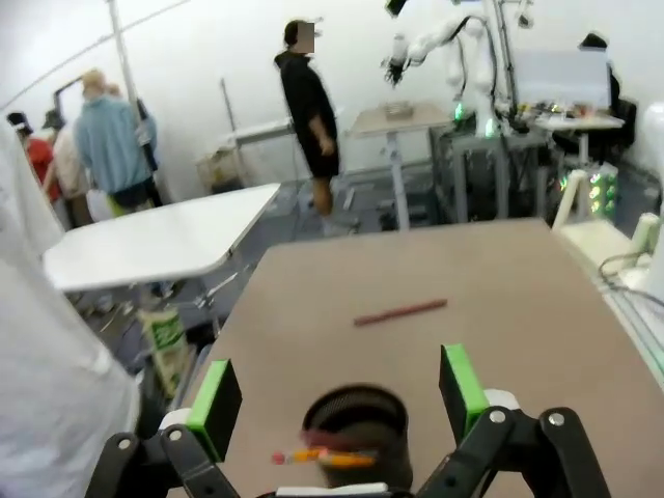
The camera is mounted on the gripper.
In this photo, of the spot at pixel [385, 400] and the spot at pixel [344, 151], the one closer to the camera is the spot at pixel [385, 400].
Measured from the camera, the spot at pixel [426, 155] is 393 cm away.
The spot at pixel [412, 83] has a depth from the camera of 356 cm.
